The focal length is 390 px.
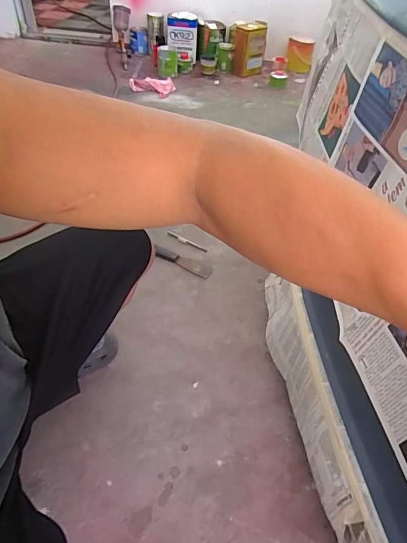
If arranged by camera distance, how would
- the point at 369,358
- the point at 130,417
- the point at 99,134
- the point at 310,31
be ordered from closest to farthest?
the point at 99,134 → the point at 369,358 → the point at 130,417 → the point at 310,31

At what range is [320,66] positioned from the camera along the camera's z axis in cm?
74.3

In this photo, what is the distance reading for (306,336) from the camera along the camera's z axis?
2.347 ft

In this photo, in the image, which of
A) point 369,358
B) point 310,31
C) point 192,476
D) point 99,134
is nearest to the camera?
point 99,134

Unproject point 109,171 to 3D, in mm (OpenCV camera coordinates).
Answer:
(-58, -62, 245)

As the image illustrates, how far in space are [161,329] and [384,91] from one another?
682 mm

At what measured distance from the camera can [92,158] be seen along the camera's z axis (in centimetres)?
24.1

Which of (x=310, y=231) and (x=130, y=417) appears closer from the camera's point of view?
(x=310, y=231)

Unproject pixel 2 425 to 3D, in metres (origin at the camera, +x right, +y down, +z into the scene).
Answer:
(-0.187, 0.143, 0.374)

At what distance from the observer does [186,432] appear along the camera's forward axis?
2.552 ft

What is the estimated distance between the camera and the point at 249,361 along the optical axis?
0.902 m

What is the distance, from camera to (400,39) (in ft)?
1.438

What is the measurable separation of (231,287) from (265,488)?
1.620 feet

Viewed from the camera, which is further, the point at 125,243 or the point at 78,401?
the point at 78,401

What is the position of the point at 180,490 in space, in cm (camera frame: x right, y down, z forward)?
(-4.1, 38.6, 70.3)

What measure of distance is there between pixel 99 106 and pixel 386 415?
39.8 centimetres

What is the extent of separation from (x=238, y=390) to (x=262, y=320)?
0.677 ft

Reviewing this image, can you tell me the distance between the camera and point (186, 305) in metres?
1.014

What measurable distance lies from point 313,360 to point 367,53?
0.480m

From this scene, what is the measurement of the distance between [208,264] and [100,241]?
0.544m

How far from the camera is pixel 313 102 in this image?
735 millimetres

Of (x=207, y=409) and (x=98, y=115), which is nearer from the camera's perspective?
(x=98, y=115)

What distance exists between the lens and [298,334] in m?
0.748
